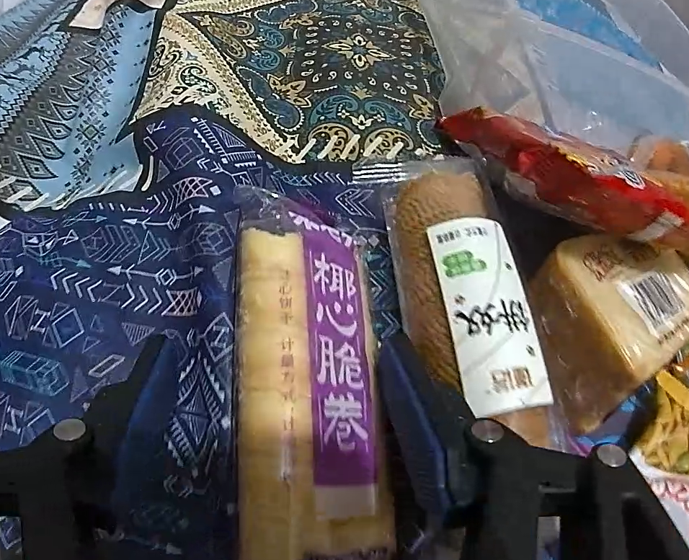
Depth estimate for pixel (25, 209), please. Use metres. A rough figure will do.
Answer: That's 0.16 m.
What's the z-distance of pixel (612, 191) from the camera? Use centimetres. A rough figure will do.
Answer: Depth: 12 cm.
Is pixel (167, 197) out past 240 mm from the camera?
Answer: No
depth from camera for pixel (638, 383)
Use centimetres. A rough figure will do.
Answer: Roughly 11 cm from the viewpoint.
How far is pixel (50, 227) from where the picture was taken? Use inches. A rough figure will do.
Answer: It's roughly 6 in from the lens.
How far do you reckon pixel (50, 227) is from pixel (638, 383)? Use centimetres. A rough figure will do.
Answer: 22 cm or so.
